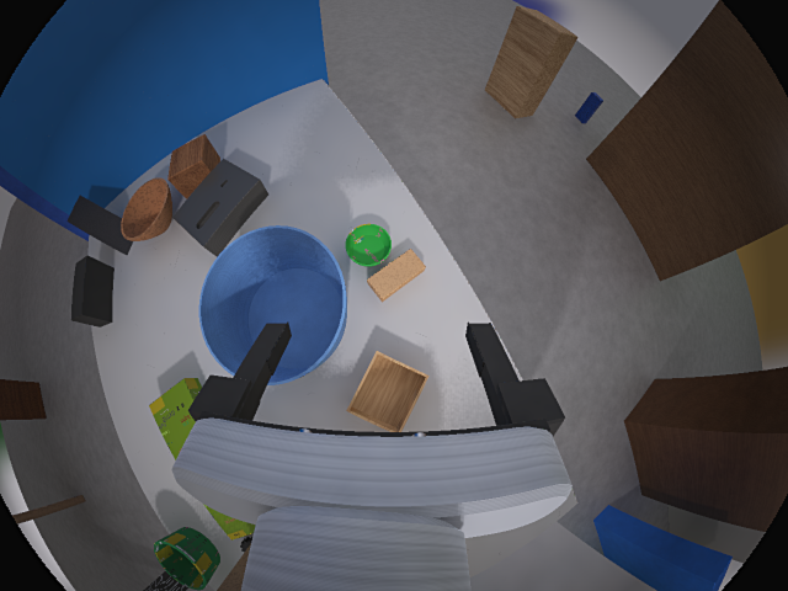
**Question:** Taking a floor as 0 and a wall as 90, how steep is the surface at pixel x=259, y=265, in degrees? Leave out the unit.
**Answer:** 83

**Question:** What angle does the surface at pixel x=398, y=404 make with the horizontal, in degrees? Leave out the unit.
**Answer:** 1

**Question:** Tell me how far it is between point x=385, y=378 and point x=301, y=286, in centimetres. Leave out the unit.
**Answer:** 13.8

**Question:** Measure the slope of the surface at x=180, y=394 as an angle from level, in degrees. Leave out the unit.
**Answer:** 0

